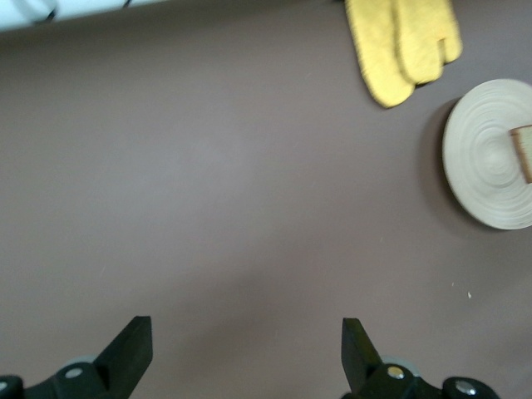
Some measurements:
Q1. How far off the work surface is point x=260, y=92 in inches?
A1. approx. 0.0 inches

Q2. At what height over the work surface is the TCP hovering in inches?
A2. approx. 14.7 inches

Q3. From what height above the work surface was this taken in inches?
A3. approx. 21.2 inches

